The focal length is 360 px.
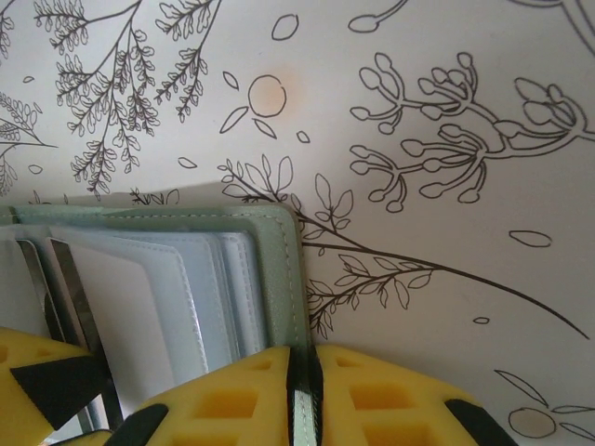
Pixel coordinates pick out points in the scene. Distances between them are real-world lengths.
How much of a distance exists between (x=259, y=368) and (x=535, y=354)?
0.056 meters

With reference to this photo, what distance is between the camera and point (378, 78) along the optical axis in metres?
0.068

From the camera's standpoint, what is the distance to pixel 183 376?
104 millimetres

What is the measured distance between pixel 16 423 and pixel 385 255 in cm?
12.1

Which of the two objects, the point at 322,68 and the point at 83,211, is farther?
the point at 83,211

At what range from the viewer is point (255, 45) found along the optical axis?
7.5 cm

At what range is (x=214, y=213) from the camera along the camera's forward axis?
92 mm

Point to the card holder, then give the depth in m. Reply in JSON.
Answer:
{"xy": [280, 252], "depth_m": 0.084}

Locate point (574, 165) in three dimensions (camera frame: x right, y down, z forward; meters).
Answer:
(0.046, -0.010, 0.060)

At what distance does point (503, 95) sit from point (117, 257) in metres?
0.099

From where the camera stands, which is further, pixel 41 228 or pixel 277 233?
pixel 41 228

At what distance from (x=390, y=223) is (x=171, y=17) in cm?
6.7

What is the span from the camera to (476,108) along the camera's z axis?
0.208 feet

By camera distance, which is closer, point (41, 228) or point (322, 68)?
point (322, 68)

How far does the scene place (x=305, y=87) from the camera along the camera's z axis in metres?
0.074

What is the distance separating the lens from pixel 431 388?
0.218 ft

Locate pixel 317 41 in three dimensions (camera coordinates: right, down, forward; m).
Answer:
(0.003, -0.035, 0.070)

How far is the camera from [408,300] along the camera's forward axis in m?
0.079
